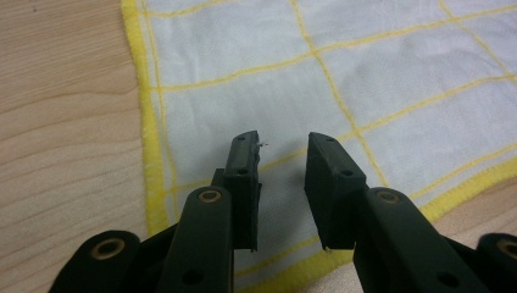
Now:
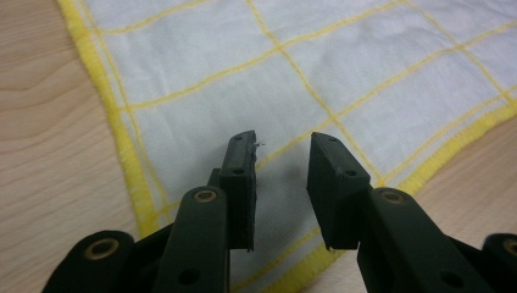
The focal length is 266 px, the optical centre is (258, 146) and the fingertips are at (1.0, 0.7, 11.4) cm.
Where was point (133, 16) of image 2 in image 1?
[181, 3]
